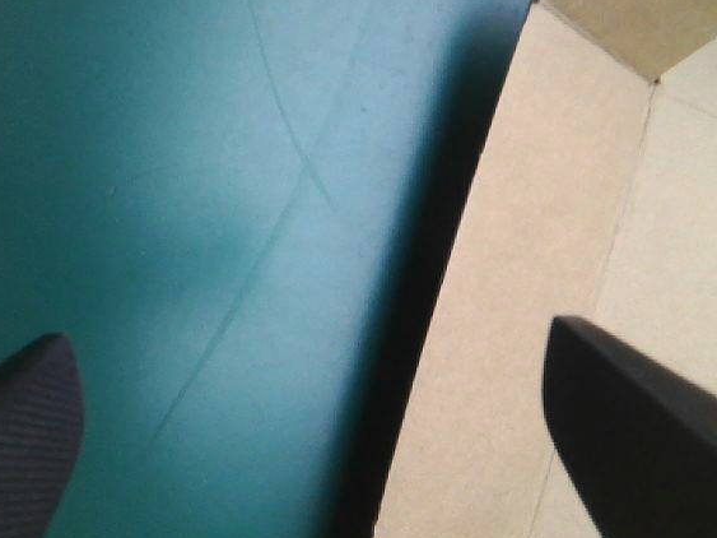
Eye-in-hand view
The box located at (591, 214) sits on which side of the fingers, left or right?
Right
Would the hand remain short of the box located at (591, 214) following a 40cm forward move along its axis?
No
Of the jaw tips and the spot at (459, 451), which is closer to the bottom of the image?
The spot at (459, 451)
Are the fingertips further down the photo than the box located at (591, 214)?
Yes
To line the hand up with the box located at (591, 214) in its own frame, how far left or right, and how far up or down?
14.0cm to the right and 4.2cm down
